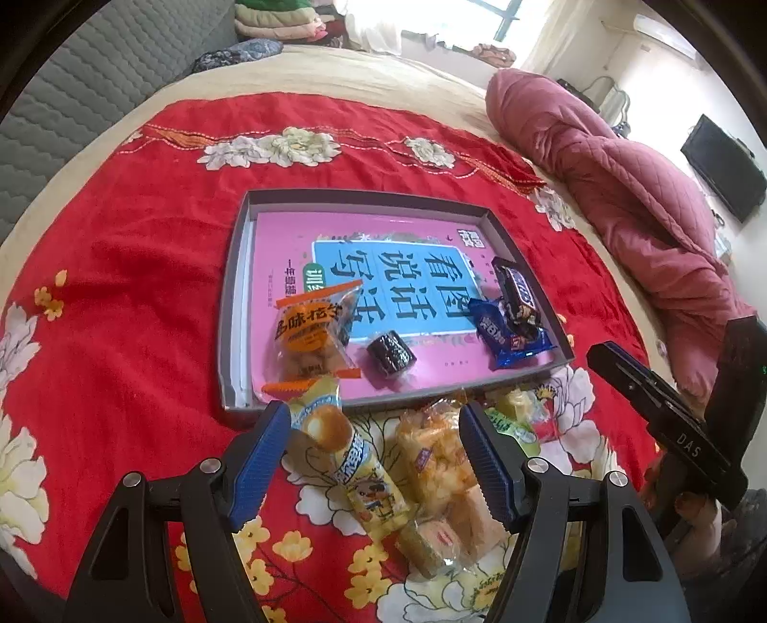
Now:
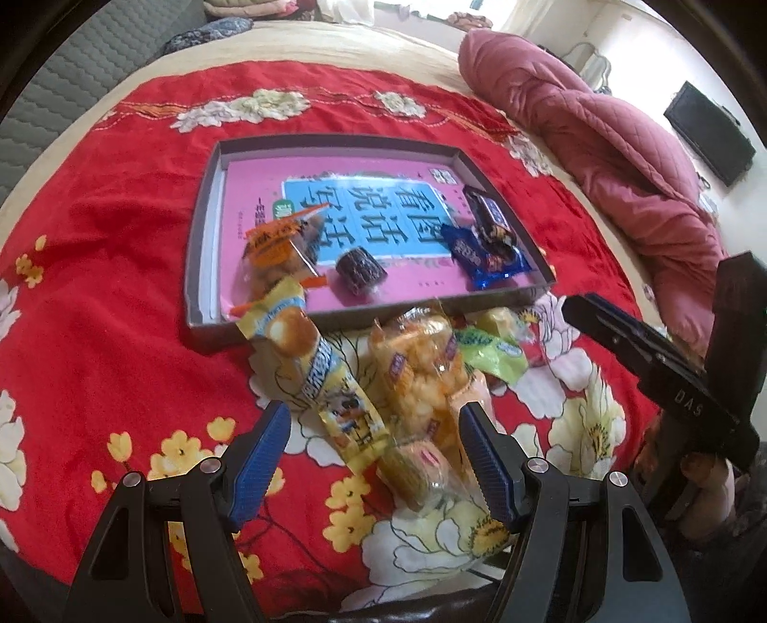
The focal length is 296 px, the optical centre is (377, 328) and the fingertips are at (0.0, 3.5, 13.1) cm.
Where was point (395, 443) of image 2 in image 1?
[416, 525]
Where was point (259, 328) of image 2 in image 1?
[295, 421]
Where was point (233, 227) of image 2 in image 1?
[263, 292]
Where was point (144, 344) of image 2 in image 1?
[175, 417]
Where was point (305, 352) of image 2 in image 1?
[340, 448]
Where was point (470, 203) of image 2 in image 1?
[497, 274]
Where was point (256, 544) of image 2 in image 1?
[283, 600]
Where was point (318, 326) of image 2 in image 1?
[350, 417]
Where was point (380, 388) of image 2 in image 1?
[403, 469]
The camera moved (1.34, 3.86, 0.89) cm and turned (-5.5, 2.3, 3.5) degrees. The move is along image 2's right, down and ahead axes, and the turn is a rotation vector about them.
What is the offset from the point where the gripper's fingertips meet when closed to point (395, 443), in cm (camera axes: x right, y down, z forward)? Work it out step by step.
In image 1: (416, 525)
Lens distortion: too large to triangulate
Depth ≈ 14.5 cm
Right of the camera ≈ 0.9 cm
Down from the camera ≈ 6.0 cm
From the fingertips = (right, down, depth) - fingertips = (0.9, 6.0, 14.5) - (0.0, 3.5, 13.1) = (0.9, 2.5, 1.4) cm
Is that point where the fingertips would close? no
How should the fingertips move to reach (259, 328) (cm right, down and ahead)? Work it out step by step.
In image 1: (295, 421)
Lens distortion: too large to triangulate
Depth ≈ 14.4 cm
Right of the camera ≈ -6.1 cm
Down from the camera ≈ 0.0 cm
From the fingertips = (right, down, depth) - fingertips = (-6.1, 0.0, 14.4) - (0.0, 3.5, 13.1) = (-6.1, -3.5, 1.3) cm
Is that point where the fingertips would close? no
